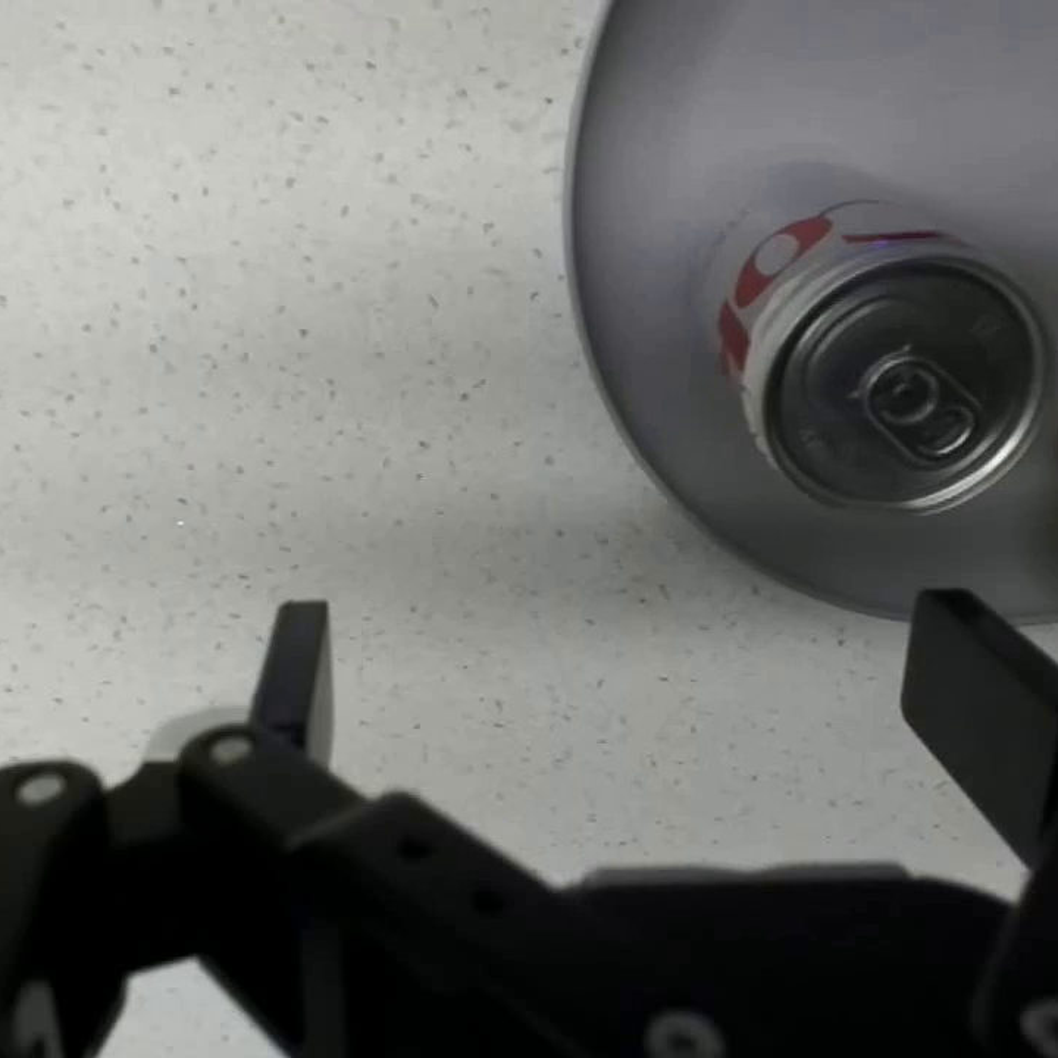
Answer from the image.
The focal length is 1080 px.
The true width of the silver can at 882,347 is 5.3cm.
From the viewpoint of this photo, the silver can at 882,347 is 20.7cm away.
